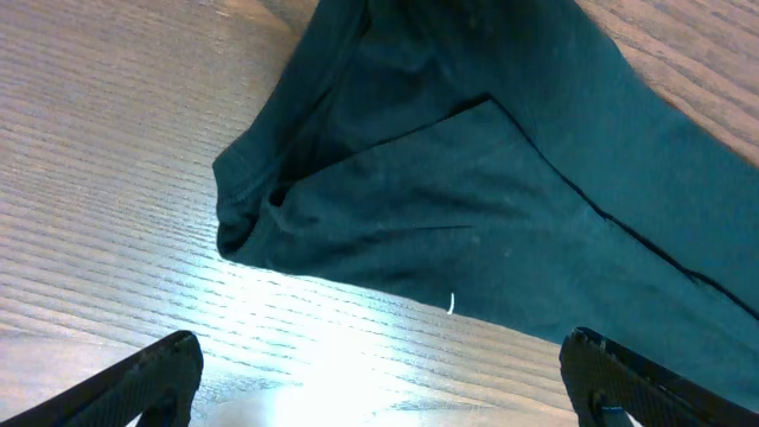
The lateral correction needed for the fabric at pixel (x=463, y=160) is to the right.
Only counting the approach direction, the fabric at pixel (x=463, y=160) is forward of the fingertip plane by 5.0 inches.
